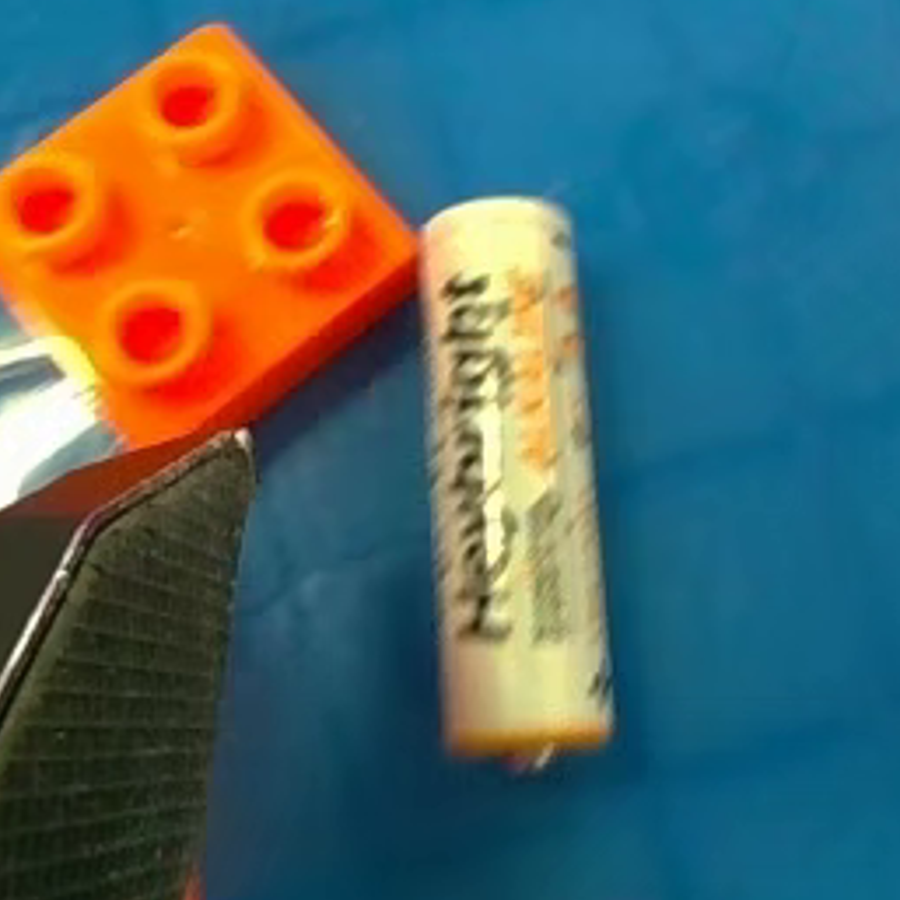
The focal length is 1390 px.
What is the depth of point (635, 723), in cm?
12.4
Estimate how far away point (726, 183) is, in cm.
14.1
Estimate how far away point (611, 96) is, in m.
0.143
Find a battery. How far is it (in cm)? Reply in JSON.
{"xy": [509, 376], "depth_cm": 12.2}
